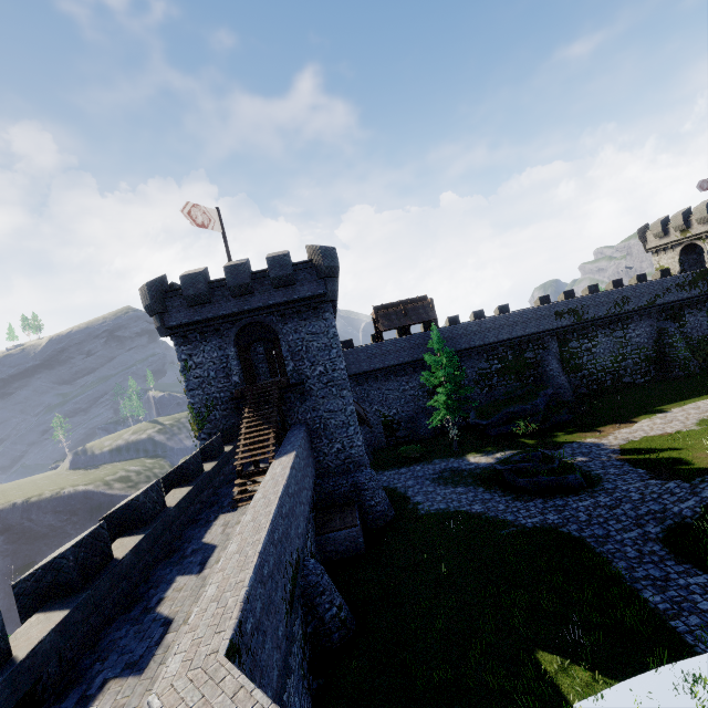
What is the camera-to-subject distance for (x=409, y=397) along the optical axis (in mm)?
36656

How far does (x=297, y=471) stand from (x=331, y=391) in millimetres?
7669

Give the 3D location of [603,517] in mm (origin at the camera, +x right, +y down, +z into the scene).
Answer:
(11737, 7677, 16656)

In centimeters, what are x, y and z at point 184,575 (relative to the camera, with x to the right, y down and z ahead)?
(-470, 614, 980)

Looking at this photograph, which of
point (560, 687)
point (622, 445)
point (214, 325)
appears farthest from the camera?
point (622, 445)

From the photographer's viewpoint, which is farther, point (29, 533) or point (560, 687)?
point (29, 533)

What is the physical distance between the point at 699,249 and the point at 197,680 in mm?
60938

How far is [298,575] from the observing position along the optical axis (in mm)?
11062

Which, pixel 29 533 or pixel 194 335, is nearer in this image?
pixel 194 335

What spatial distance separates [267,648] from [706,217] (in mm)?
52490

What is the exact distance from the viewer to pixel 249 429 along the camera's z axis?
17203 mm

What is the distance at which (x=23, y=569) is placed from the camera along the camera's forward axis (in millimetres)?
69688

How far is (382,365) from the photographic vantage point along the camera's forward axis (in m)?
35.9

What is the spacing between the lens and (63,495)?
249 feet

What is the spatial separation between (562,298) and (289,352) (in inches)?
1387

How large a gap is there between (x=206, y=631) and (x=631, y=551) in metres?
16.4

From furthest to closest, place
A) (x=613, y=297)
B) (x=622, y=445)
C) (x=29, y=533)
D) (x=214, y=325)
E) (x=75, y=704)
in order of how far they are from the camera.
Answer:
(x=29, y=533) > (x=613, y=297) > (x=622, y=445) > (x=214, y=325) > (x=75, y=704)

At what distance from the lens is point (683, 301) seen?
37562mm

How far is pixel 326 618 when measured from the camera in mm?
13125

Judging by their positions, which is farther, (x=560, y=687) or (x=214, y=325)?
(x=214, y=325)

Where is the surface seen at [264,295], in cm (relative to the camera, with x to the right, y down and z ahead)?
(-533, -348, 2119)

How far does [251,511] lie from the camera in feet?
34.5

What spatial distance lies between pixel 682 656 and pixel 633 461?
45.4ft
